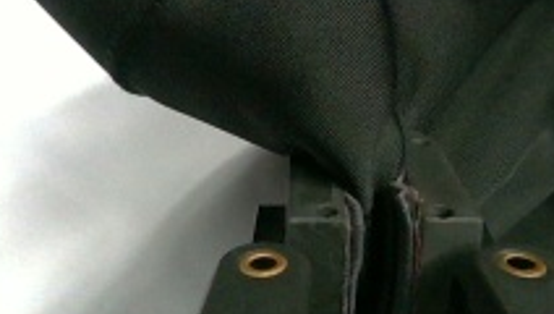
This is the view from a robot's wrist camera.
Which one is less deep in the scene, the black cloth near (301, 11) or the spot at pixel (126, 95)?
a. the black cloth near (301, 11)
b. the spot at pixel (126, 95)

a.

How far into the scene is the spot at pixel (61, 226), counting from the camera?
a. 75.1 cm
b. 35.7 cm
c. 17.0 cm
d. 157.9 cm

c.

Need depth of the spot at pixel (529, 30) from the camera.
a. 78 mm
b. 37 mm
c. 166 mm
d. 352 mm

c.

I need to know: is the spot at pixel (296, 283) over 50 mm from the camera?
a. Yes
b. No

a.

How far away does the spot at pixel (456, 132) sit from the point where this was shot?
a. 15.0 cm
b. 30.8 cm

a.

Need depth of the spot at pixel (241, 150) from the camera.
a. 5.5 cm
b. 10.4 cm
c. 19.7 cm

c.

